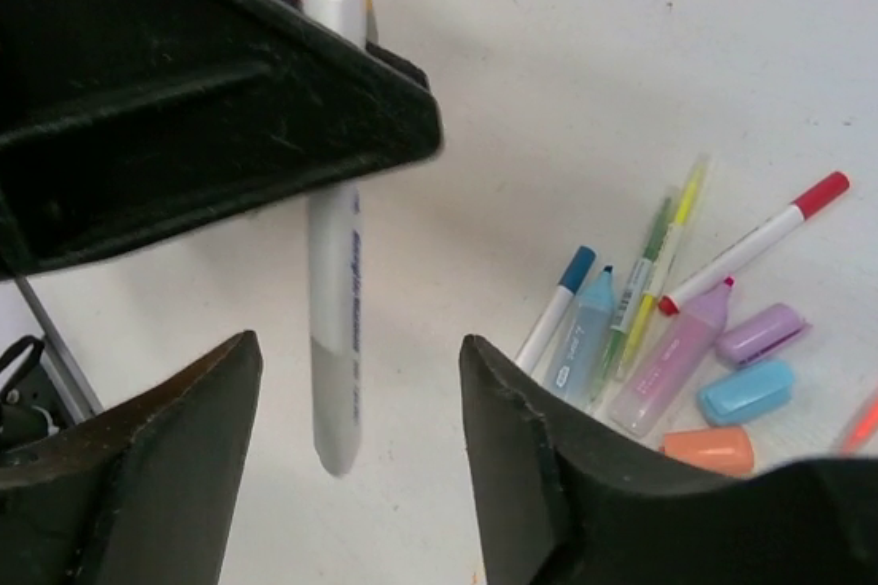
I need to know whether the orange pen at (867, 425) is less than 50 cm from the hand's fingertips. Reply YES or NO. YES
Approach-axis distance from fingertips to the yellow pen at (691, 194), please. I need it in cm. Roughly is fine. about 20 cm
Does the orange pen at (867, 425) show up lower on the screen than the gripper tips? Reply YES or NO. YES
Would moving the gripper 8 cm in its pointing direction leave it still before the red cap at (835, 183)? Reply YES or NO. YES
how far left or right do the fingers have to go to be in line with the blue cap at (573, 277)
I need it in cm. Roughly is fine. 12 cm right
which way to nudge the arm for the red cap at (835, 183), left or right right
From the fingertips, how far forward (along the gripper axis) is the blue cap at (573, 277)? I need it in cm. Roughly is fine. about 17 cm
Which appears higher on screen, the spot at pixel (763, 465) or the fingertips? the fingertips
